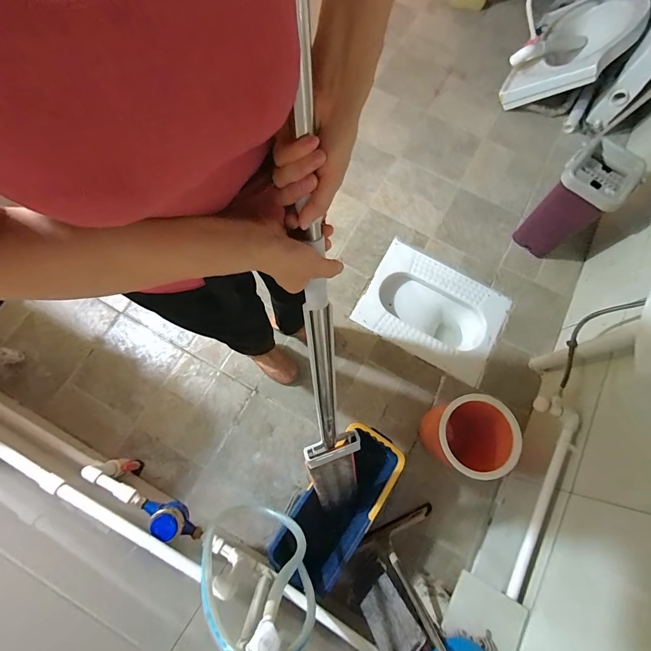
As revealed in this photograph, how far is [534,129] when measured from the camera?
1541 mm

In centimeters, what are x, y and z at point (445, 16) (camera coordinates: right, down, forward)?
(52.9, -136.1, 152.5)

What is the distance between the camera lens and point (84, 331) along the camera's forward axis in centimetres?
122.4

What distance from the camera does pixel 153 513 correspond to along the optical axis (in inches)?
33.28

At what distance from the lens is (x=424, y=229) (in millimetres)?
1382

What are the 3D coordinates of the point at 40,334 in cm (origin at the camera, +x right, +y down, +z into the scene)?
(-98.6, 3.0, 119.9)

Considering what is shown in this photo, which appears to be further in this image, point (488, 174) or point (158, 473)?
point (488, 174)

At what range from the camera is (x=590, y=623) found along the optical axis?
70.5 centimetres

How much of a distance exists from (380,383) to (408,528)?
0.45 metres

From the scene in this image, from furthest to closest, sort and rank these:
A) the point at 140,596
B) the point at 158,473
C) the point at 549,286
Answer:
the point at 549,286 > the point at 158,473 > the point at 140,596

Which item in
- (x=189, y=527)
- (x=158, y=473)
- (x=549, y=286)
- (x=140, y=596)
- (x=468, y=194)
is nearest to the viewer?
(x=140, y=596)

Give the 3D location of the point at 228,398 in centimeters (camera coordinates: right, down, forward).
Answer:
(-33.1, 25.1, 118.2)

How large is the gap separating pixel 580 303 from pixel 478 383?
0.50 meters

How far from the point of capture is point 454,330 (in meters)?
1.35

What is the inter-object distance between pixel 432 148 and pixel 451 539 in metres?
1.50

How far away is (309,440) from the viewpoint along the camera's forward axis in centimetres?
115.4

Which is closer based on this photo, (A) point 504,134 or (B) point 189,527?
(B) point 189,527

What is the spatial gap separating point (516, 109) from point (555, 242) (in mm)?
692

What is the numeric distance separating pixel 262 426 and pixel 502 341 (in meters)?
0.91

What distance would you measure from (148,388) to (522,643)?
1.22 m

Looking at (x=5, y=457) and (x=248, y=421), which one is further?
(x=248, y=421)

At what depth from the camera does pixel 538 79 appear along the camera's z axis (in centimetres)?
148.5

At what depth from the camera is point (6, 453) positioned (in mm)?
753
